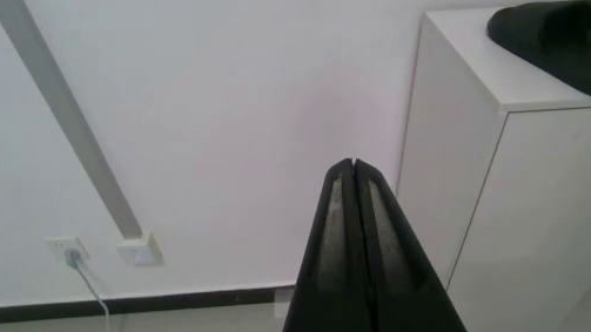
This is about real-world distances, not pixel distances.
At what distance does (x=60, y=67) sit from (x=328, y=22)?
0.437m

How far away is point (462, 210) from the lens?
492mm

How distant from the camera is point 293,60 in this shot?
2.135 ft

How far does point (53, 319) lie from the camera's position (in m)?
1.109

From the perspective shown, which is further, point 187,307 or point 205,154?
point 187,307

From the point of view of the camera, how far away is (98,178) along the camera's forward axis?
777 millimetres

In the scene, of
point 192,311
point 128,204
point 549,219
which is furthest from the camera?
point 192,311

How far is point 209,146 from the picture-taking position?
75.4cm

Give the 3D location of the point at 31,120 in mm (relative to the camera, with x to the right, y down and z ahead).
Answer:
(-464, -79, 712)

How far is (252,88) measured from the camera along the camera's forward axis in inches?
26.81

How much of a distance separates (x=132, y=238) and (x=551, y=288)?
84.6 centimetres

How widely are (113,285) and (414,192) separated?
2.688 ft

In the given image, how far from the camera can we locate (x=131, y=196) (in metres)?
0.831

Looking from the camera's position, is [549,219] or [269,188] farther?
[269,188]

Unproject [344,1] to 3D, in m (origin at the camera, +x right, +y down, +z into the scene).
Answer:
(0.076, -0.250, 0.596)

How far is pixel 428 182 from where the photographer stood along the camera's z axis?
0.622 metres

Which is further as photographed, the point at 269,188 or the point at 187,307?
the point at 187,307

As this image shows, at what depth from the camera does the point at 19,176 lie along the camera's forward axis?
31.24 inches

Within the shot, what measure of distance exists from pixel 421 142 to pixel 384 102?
10.7 cm

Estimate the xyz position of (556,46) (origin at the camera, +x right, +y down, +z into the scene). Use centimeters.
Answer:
(29.2, -13.4, 41.7)

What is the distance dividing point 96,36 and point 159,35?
0.311 ft

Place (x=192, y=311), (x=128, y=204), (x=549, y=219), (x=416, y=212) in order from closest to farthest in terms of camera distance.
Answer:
(x=549, y=219) < (x=416, y=212) < (x=128, y=204) < (x=192, y=311)

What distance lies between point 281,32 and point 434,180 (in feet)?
1.100
